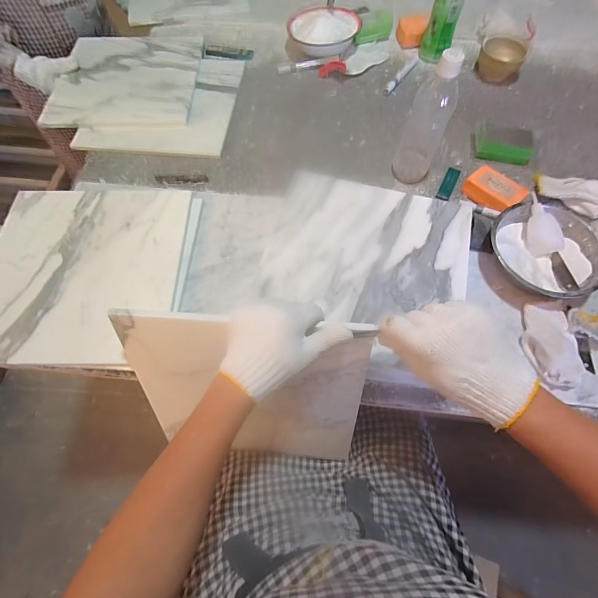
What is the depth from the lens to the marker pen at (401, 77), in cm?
72.9
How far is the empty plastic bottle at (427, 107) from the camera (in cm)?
53.0
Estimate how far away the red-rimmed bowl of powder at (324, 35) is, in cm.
75.7
